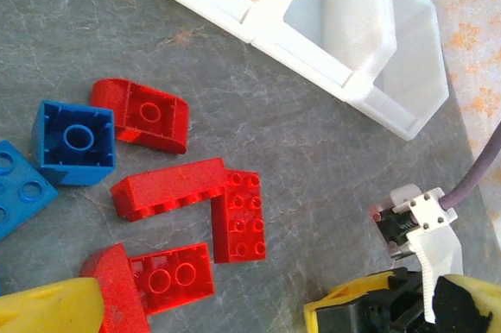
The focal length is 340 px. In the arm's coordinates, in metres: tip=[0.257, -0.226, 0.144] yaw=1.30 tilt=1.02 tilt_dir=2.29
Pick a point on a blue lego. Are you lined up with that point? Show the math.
Blue lego: at (72, 135)
Where the gripper would land, going straight down: (131, 293)
Offset right in the image ~ -0.040 m
Offset up in the image ~ 0.072 m
Image right, in the arm's axes = (cos(yaw), sin(yaw)) = (cos(1.30), sin(1.30)) = (0.267, 0.964)
Image up, in the arm's axes = (-sin(yaw), cos(yaw)) = (-0.964, 0.267)
Move = offset right * image right + offset up * image up = -0.040 * (0.267, 0.964) + 0.072 * (-0.964, 0.267) = (-0.080, -0.019) m
Goal = tip + move = (0.257, -0.226) + (-0.080, -0.019) = (0.177, -0.245) m
Distance to move = sqrt((-0.080)**2 + (-0.019)**2) = 0.082 m
Lined up (within 0.02 m)? 0.082 >= 0.02, so no
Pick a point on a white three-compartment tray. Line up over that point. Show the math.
White three-compartment tray: at (352, 24)
Where the gripper would land, going straight down: (131, 293)
Offset right in the image ~ 0.191 m
Offset up in the image ~ 0.261 m
Image right, in the arm's axes = (cos(yaw), sin(yaw)) = (cos(1.30), sin(1.30)) = (0.267, 0.964)
Image up, in the arm's axes = (-sin(yaw), cos(yaw)) = (-0.964, 0.267)
Move = offset right * image right + offset up * image up = 0.191 * (0.267, 0.964) + 0.261 * (-0.964, 0.267) = (-0.201, 0.254) m
Goal = tip + move = (0.257, -0.226) + (-0.201, 0.254) = (0.056, 0.028) m
Distance to move = sqrt((-0.201)**2 + 0.254**2) = 0.324 m
Lined up before the move (within 0.02 m)? 0.324 >= 0.02, so no
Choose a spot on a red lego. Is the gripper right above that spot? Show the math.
Red lego: at (150, 117)
Where the gripper would land, going straight down: (131, 293)
Offset right in the image ~ 0.004 m
Offset up in the image ~ 0.104 m
Image right, in the arm's axes = (cos(yaw), sin(yaw)) = (cos(1.30), sin(1.30)) = (0.267, 0.964)
Image up, in the arm's axes = (-sin(yaw), cos(yaw)) = (-0.964, 0.267)
Move = offset right * image right + offset up * image up = 0.004 * (0.267, 0.964) + 0.104 * (-0.964, 0.267) = (-0.099, 0.032) m
Goal = tip + move = (0.257, -0.226) + (-0.099, 0.032) = (0.158, -0.194) m
Distance to move = sqrt((-0.099)**2 + 0.032**2) = 0.104 m
Lined up (within 0.02 m)? 0.104 >= 0.02, so no
